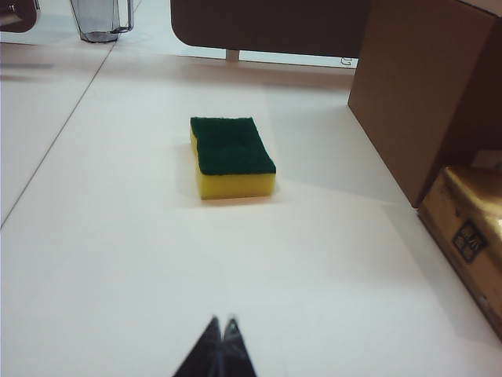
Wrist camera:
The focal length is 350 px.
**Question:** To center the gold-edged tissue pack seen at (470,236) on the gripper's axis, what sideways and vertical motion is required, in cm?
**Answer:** It's 16.8 centimetres right and 8.3 centimetres down in the gripper's frame.

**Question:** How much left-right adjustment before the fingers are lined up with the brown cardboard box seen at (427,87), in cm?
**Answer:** Should be 16.2 centimetres right.

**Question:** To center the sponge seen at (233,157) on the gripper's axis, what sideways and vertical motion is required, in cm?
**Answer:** To line the gripper up with the sponge seen at (233,157) in its own frame, it should move 1.6 centimetres left and 5.6 centimetres down.

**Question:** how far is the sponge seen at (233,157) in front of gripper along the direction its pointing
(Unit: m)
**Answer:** The sponge seen at (233,157): 0.241 metres.

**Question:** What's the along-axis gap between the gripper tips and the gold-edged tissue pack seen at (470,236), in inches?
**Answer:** It's 6.1 inches.

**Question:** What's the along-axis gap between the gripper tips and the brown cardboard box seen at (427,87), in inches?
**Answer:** About 10.5 inches along the axis.

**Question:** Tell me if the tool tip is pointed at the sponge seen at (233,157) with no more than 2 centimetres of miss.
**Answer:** no

